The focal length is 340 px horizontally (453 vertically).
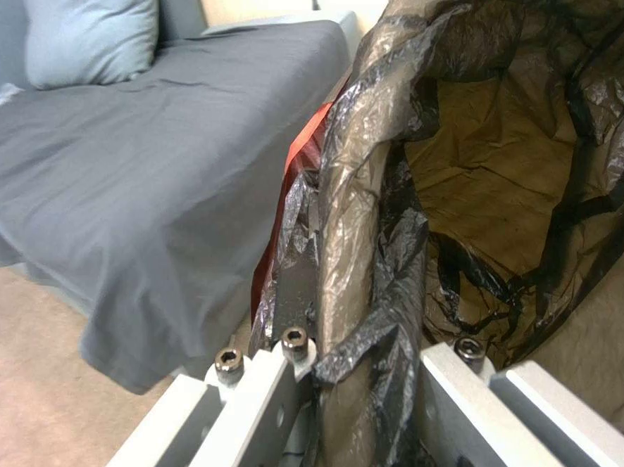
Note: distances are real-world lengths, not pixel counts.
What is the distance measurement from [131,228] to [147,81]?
48.7 cm

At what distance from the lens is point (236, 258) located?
54.4 cm

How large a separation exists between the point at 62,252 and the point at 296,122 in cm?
41.2

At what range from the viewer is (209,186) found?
0.490m

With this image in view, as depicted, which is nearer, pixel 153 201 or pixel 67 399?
pixel 153 201

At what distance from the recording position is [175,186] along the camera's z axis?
464mm

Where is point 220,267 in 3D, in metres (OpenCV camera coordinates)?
(-0.136, 0.039, 0.512)

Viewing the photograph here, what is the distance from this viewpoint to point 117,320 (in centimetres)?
41.6

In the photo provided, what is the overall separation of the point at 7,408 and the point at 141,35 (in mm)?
708

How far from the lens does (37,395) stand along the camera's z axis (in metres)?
0.620

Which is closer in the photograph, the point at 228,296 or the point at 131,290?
the point at 131,290

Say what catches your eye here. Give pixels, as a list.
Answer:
- red strip (301, 142)

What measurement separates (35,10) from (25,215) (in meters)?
0.814

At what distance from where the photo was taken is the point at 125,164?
52.6 cm

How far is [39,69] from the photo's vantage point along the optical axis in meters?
1.007

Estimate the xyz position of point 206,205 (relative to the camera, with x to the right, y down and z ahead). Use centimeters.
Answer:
(-14.8, -2.9, 48.2)

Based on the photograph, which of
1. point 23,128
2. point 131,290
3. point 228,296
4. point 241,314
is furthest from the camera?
point 23,128

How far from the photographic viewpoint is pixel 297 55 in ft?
2.318
